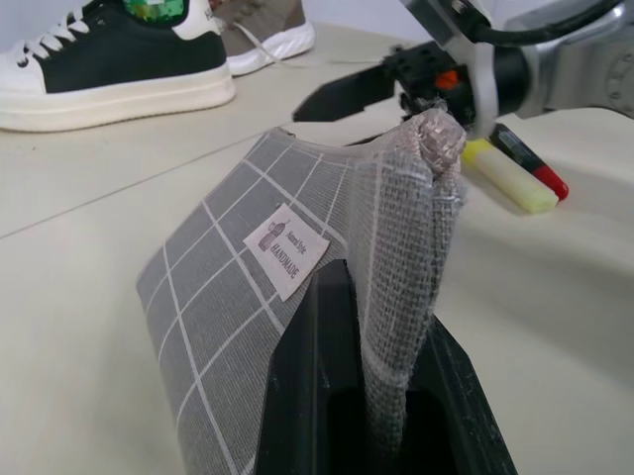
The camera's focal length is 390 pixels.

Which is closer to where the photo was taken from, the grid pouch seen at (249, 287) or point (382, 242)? point (382, 242)
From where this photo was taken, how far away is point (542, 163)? 32.7 cm
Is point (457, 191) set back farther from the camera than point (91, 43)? no
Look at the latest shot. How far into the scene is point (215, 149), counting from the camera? 36.0 cm
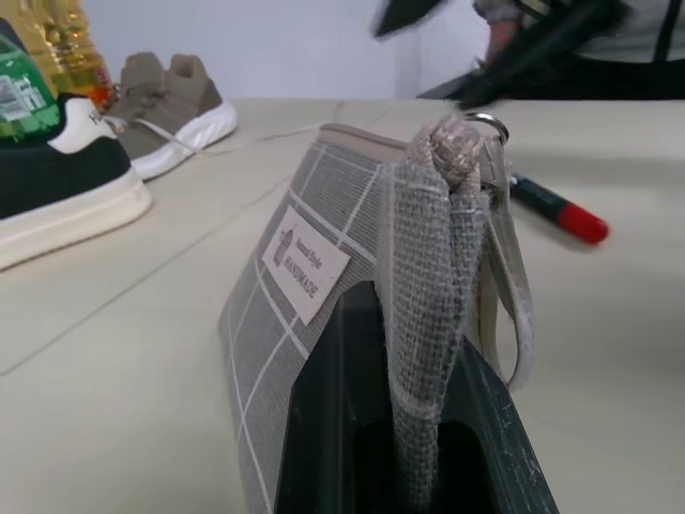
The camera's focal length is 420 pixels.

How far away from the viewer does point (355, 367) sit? 6.4 cm
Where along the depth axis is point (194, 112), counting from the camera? 52.9 cm
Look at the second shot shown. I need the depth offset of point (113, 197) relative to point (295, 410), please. 30.6 cm
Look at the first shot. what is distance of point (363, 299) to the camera 6.6 cm
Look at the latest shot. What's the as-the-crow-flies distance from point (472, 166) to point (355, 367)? 3.7 cm
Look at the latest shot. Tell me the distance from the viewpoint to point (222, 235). 34.0 cm
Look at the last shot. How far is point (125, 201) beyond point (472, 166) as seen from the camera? 30.6 cm
